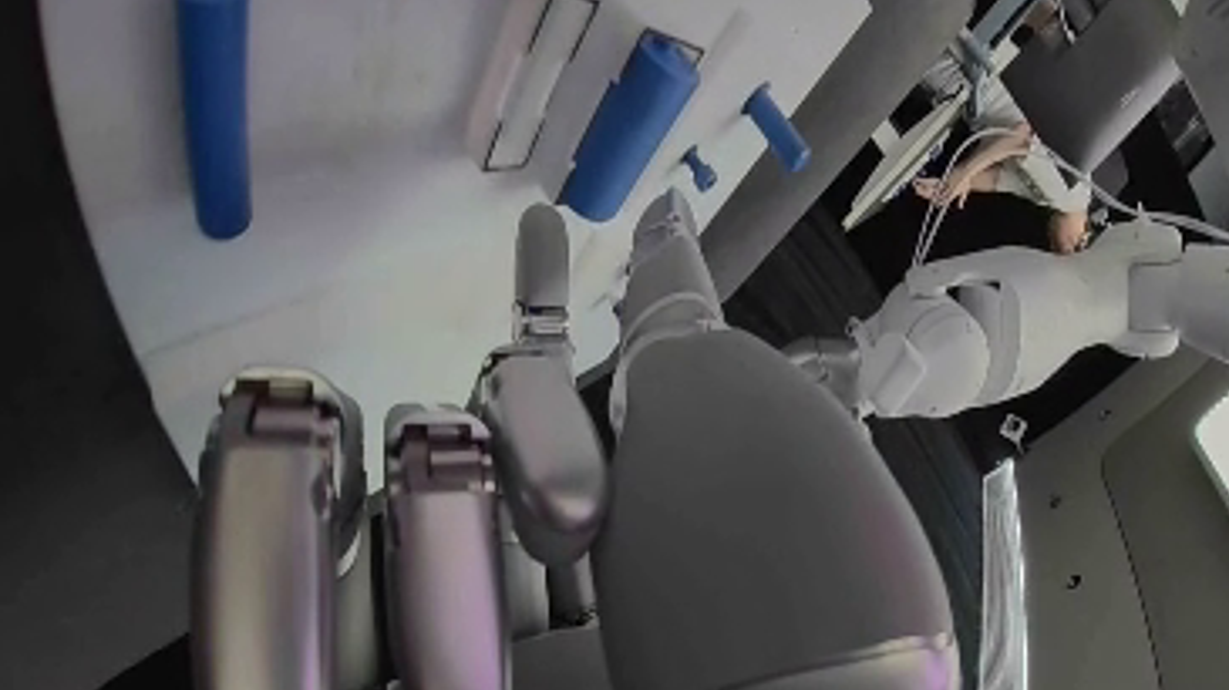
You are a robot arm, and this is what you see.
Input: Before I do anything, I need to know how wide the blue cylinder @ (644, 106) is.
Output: 2.3 centimetres
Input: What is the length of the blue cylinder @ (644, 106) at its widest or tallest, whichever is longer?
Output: 6.1 centimetres
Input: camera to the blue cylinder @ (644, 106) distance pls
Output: 14.4 centimetres
